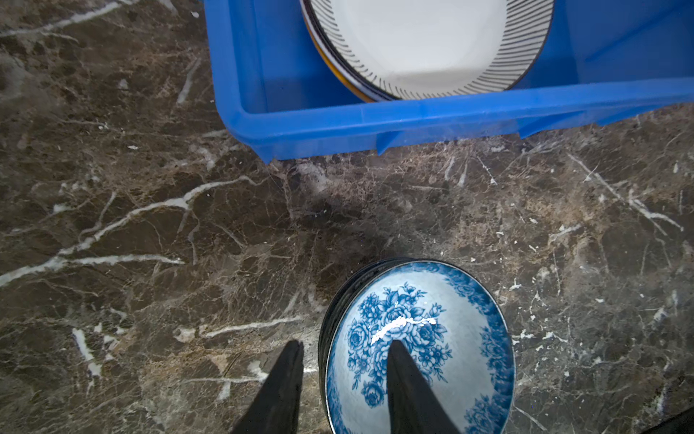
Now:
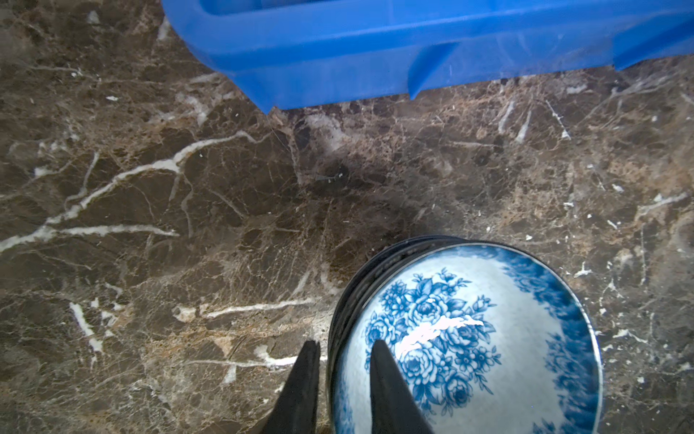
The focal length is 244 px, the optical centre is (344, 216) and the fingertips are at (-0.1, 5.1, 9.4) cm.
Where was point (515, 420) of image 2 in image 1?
[464, 399]
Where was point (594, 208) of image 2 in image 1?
[518, 236]
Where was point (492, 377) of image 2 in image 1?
[446, 368]
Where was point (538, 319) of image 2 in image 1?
[473, 317]
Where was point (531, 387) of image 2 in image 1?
[473, 371]
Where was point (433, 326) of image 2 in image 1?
[400, 330]
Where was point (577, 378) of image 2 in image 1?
[500, 358]
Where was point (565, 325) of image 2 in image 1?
[489, 319]
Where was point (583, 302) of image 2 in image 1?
[518, 311]
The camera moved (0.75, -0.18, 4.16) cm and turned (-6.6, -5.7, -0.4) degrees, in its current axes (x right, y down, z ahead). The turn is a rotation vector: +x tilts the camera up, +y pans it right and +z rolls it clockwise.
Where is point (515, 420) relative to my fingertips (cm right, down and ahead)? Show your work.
Same point in image 1: (464, 399)
Lens distortion: small
Without the rotation = (464, 399) rotated by (6.6, 5.7, 0.4) degrees = (484, 367)
Parallax in y = 367 − 420 = -53 px
Pixels from centre = 367 − 216 = 151 px
Depth = (focal length × move down − pixels from centre × move ahead) ÷ parallax = (244 × (-0.18) − 151 × 4.16) ÷ (-53) = (-43.92 − 628.16) ÷ (-53) = -672.08 ÷ (-53) = 12.7 cm
Right of the camera ≈ 9.0 cm
Down from the camera ≈ 9.9 cm
Offset = (right, down, depth) − fingertips = (9.0, 9.9, 12.7) − (-0.1, 5.1, 9.4) = (9.1, 4.8, 3.3) cm
If I closed now, would that point be between the fingertips? no
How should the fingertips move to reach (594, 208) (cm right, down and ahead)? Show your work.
Same point in image 1: (518, 236)
Lens distortion: small
Without the rotation = (518, 236) rotated by (6.6, 5.7, 0.4) degrees = (557, 210)
Parallax in x = 557 − 594 = -37 px
Pixels from centre = 557 − 344 = 213 px
Depth = (focal length × move right − pixels from centre × move ahead) ÷ parallax = (244 × 0.75 − 213 × 4.16) ÷ (-37) = (183 − 886.08) ÷ (-37) = -703.08 ÷ (-37) = 19.0 cm
Right of the camera = (x − centre x) × depth ÷ focal length = (594 − 344) × 19.0 ÷ 244 = 19.5 cm
Down from the camera = (y − centre y) × depth ÷ focal length = (208 − 216) × 19.0 ÷ 244 = -0.6 cm
Offset = (right, down, depth) − fingertips = (19.5, -0.6, 19.0) − (-0.1, 5.1, 9.4) = (19.6, -5.7, 9.6) cm
If I closed now, would that point be between the fingertips? no
